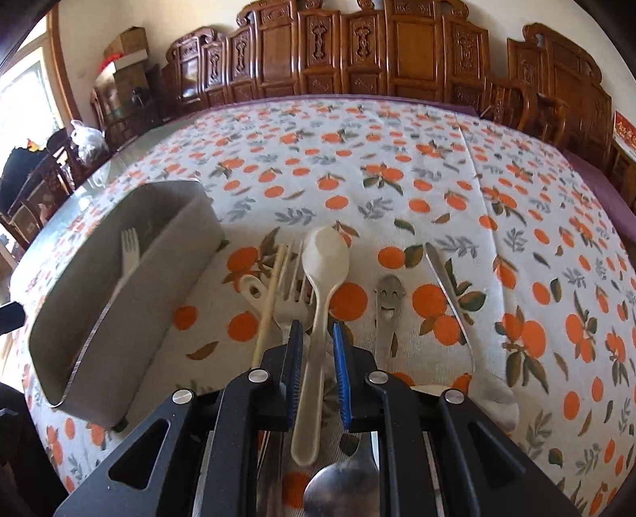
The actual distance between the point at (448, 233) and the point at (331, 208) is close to 105 millimeters.
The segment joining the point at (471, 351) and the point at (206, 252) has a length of 202 millimeters.
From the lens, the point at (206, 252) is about 184 millimeters away.
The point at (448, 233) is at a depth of 185 millimeters.
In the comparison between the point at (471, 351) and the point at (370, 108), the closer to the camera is the point at (471, 351).
